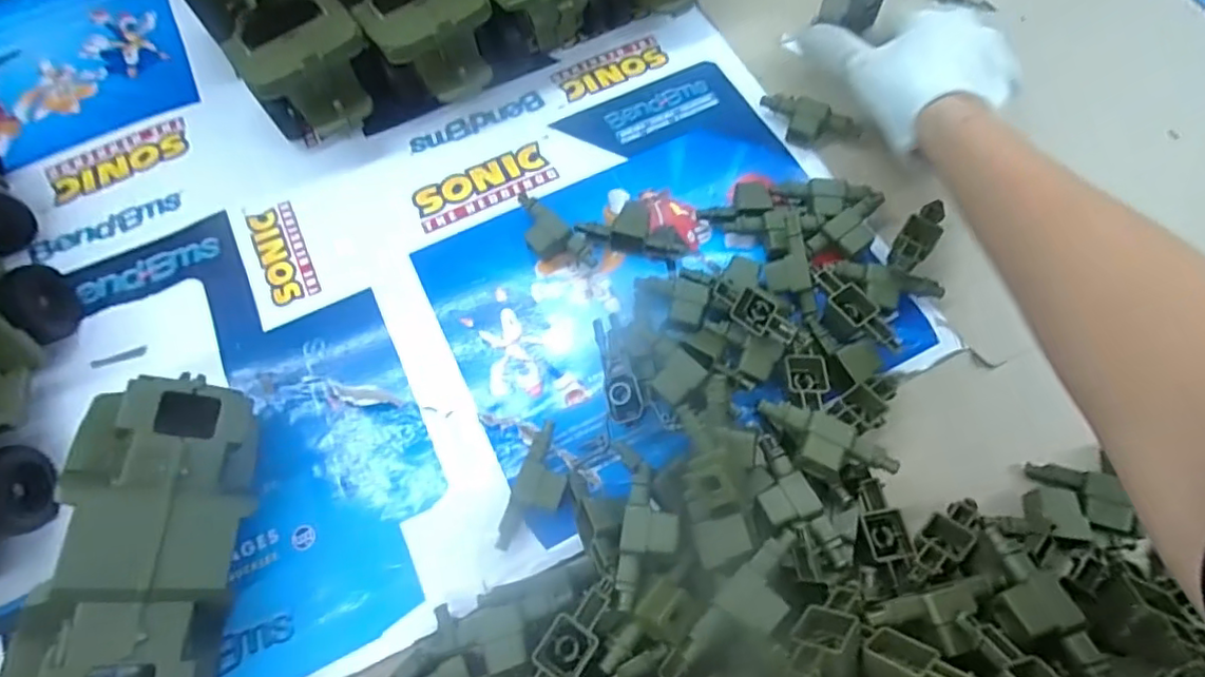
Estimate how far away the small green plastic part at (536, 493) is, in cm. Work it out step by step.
Opposite edges: (553, 423), (497, 548)
Actual span ≈ 7.1 cm
Apparent span = √((553 − 497)² + (548 − 423)²) = 137 px
Focal length ≈ 620 px
Distance = focal length × actual span / apparent span = 620 × 7.1 / 137 = 32.1 cm
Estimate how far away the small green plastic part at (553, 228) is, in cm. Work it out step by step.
Opposite edges: (518, 199), (593, 251)
Actual span ≈ 5.7 cm
Apparent span = √((593 − 518)² + (251 − 199)²) = 91 px
Distance = focal length × actual span / apparent span = 620 × 5.7 / 91 = 38.8 cm
